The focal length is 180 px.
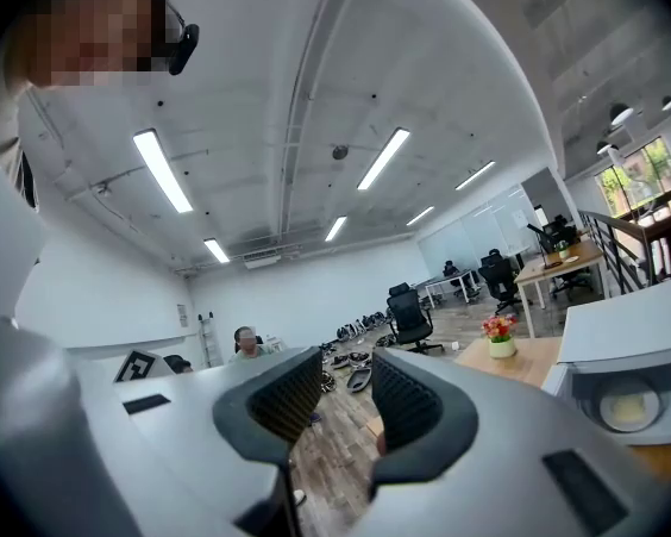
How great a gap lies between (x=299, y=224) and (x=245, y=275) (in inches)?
82.44

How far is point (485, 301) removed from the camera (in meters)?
3.167

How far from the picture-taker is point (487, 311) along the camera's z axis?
2.724 m

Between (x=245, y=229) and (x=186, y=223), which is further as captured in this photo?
(x=245, y=229)

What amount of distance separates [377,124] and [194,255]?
496.2 cm

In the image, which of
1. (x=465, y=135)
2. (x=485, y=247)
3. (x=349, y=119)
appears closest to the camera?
(x=349, y=119)

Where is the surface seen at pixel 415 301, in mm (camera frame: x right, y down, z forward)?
(1237, 524, 2599)

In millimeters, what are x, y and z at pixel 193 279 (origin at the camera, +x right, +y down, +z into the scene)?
(-4051, 323, 4438)

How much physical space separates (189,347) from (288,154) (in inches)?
181.72

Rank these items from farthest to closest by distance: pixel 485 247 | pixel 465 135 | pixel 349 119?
pixel 485 247
pixel 465 135
pixel 349 119

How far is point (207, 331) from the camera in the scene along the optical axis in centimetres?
421.0

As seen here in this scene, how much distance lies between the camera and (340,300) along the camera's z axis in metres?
5.311

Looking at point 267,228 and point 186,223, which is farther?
point 267,228

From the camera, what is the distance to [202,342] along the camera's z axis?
4060 mm

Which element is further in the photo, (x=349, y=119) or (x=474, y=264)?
(x=474, y=264)

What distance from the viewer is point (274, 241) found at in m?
4.784

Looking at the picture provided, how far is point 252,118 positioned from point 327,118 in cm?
101.5

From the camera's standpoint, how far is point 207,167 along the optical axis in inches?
80.82

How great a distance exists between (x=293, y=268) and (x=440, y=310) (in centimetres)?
428.5

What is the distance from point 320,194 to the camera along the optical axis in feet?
12.415

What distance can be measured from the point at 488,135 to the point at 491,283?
3.643 meters

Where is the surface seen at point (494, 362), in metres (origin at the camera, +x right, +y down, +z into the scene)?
(0.706, 0.434, 0.585)

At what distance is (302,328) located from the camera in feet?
16.010
